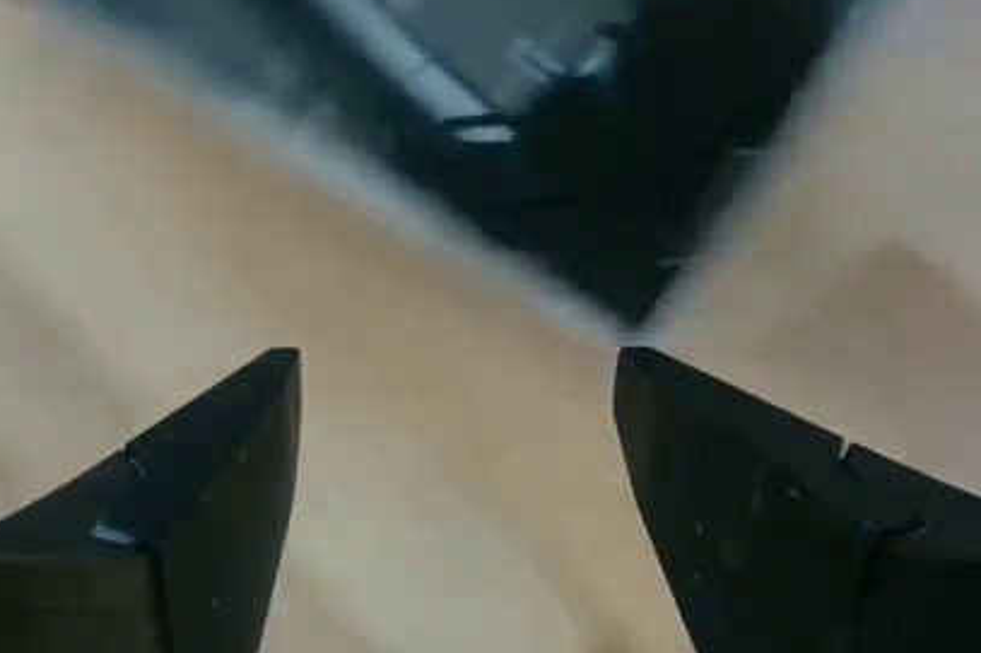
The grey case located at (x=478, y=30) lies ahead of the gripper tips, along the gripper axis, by 2.0 inches.
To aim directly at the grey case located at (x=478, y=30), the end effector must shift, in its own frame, up.
